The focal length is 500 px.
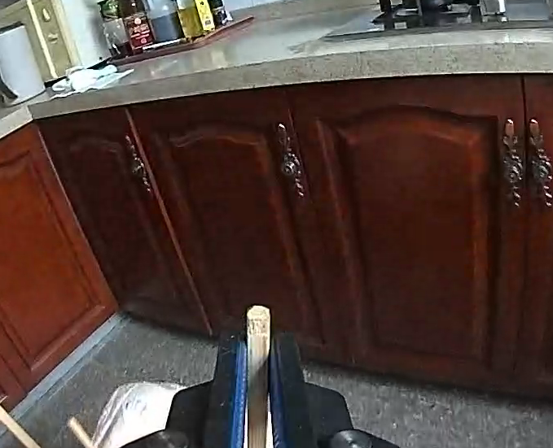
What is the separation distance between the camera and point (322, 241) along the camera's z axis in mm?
994

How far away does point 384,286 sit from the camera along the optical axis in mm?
980

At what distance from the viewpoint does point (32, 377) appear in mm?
1297

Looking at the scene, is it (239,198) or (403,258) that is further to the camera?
(239,198)

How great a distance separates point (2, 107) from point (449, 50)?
1254 mm

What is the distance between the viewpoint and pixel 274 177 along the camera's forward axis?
961 mm

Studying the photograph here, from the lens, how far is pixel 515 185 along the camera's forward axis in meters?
0.73

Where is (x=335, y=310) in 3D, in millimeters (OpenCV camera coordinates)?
(131, 190, 1086)

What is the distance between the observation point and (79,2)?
51.26 inches

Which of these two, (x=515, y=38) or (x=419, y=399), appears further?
(x=419, y=399)

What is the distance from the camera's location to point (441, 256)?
34.43 inches

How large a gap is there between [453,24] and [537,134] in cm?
22.9

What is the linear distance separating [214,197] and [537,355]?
75.3cm

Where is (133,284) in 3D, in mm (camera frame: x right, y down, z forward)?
(-424, 183, 1440)

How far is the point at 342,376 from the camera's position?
121.8 centimetres

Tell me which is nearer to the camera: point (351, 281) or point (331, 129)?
point (331, 129)

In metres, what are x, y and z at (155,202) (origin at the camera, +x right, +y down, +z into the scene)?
(-0.289, -0.050, 1.170)

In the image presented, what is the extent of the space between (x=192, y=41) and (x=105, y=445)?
102.0cm

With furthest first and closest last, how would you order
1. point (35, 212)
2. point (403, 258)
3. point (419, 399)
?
1. point (35, 212)
2. point (419, 399)
3. point (403, 258)

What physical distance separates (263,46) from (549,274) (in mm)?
677

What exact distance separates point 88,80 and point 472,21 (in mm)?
885

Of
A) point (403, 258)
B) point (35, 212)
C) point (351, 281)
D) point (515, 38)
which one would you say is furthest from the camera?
point (35, 212)

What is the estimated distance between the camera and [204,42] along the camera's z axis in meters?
1.17
